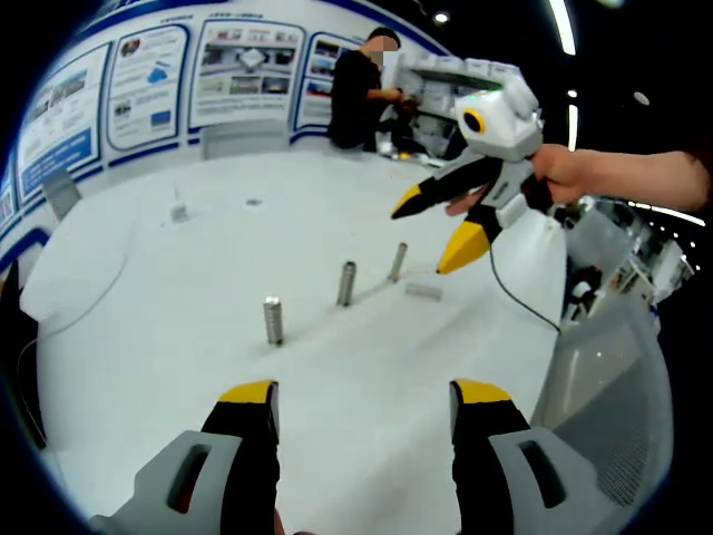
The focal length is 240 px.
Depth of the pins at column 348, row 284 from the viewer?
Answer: 25.4 cm
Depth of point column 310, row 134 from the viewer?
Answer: 205.9 cm
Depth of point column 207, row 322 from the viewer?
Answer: 21.3 cm
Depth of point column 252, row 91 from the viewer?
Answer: 141.2 cm
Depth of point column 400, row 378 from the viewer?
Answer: 21.0 cm
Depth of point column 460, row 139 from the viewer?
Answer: 189.9 cm
